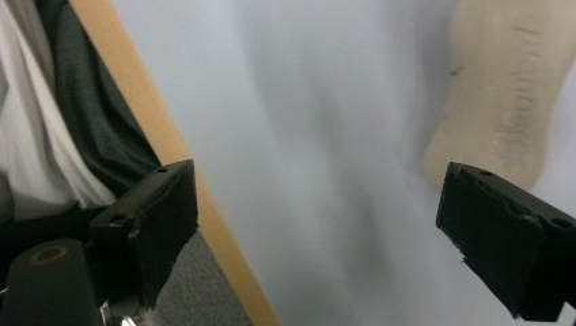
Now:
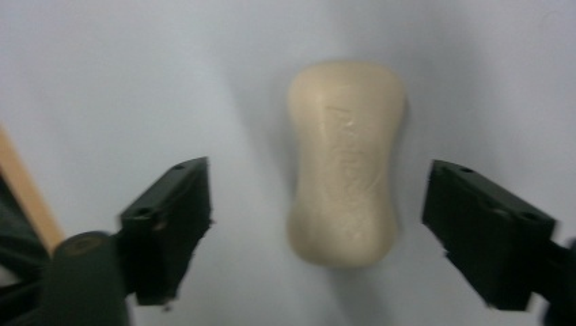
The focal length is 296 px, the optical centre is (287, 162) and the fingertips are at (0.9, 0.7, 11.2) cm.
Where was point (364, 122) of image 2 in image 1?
[552, 48]
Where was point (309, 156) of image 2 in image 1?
[475, 84]
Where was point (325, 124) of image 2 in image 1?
[504, 47]
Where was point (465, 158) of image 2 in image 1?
out of view
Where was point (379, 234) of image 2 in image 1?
[536, 167]
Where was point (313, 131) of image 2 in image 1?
[485, 54]
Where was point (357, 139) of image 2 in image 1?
[540, 66]
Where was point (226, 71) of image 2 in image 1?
out of view
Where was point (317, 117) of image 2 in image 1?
[496, 40]
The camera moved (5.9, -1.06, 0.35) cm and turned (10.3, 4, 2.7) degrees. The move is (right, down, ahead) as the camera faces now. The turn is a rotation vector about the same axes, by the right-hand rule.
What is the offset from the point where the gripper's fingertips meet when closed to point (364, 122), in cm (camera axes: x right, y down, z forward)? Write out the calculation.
Match in image 1: (552, 48)
Lens distortion: small
With the camera's turn undone = (552, 48) rotated by (-10.3, -4, -2.7) degrees = (501, 100)
Disparity in x = 501 - 364 = 137 px
Pixels from centre = 501 - 287 = 214 px
Depth = (focal length * move right - pixels from centre * move ahead) / disparity = (296 * 5.9 - 214 * 0.35) / 137 = (1746.4 - 74.9) / 137 = 1671.5 / 137 = 12.2 cm
Right of the camera = (x - centre x) * depth / focal length = (364 - 287) * 12.2 / 296 = 3.2 cm
Down from the camera = (y - centre y) * depth / focal length = (122 - 162) * 12.2 / 296 = -1.6 cm
From the fingertips = (right, down, depth) - fingertips = (3.2, -1.6, 12.2) - (0.9, 0.7, 11.2) = (2.3, -2.3, 1.0) cm
Between the fingers? no
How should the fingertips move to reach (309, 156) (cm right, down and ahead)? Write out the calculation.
Match in image 1: (475, 84)
Lens distortion: small
With the camera's turn undone = (475, 84) rotated by (-10.3, -4, -2.7) degrees = (440, 133)
Disparity in x = 440 - 309 = 131 px
Pixels from centre = 440 - 287 = 153 px
Depth = (focal length * move right - pixels from centre * move ahead) / disparity = (296 * 5.9 - 153 * 0.35) / 131 = (1746.4 - 53.55) / 131 = 1692.85 / 131 = 12.9 cm
Right of the camera = (x - centre x) * depth / focal length = (309 - 287) * 12.9 / 296 = 1.0 cm
Down from the camera = (y - centre y) * depth / focal length = (156 - 162) * 12.9 / 296 = -0.3 cm
From the fingertips = (right, down, depth) - fingertips = (1.0, -0.3, 12.9) - (0.9, 0.7, 11.2) = (0.1, -1.0, 1.7) cm
Between the fingers? no
